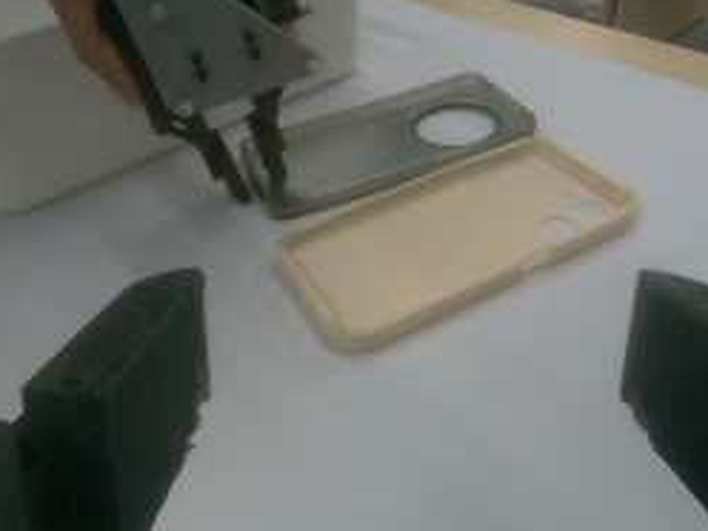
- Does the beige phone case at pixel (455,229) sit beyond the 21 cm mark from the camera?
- yes
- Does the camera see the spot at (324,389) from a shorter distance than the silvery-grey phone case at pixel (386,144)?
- yes
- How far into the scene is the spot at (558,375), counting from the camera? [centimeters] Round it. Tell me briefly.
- Depth: 24 cm.
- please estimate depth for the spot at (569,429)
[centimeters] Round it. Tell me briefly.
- About 22 cm.
